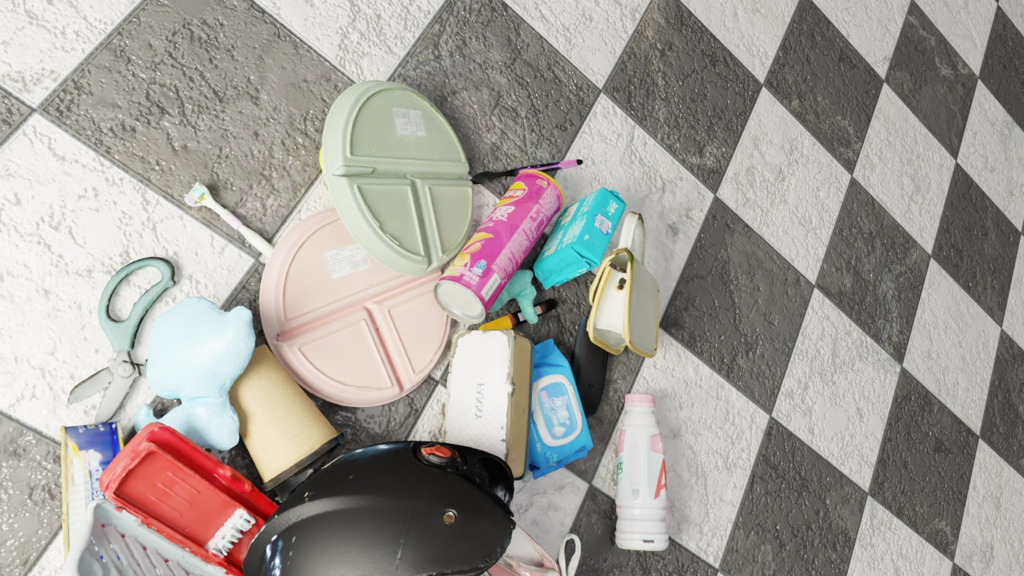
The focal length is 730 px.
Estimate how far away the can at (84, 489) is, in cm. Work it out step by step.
Opposite edges: (67, 426), (66, 555)
Real span across the view ≈ 11.6 cm
Apparent span = √((67 − 66)² + (555 − 426)²) = 129 px
Distance = focal length × real span ÷ apparent span = 730 × 11.6 ÷ 129 = 65.6 cm
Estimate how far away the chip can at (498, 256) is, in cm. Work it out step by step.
Opposite edges: (549, 175), (450, 316)
Real span across the view ≈ 21.0 cm
Apparent span = √((549 − 450)² + (316 − 175)²) = 172 px
Distance = focal length × real span ÷ apparent span = 730 × 21.0 ÷ 172 = 89.1 cm
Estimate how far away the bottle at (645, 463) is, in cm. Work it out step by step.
Opposite edges: (642, 393), (642, 551)
Real span across the view ≈ 20.6 cm
Apparent span = 551 − 393 = 158 px
Distance = focal length × real span ÷ apparent span = 730 × 20.6 ÷ 158 = 95.2 cm
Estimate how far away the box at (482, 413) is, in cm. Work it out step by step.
Opposite edges: (522, 335), (514, 478)
Real span across the view ≈ 16.5 cm
Apparent span = √((522 − 514)² + (478 − 335)²) = 143 px
Distance = focal length × real span ÷ apparent span = 730 × 16.5 ÷ 143 = 84.2 cm
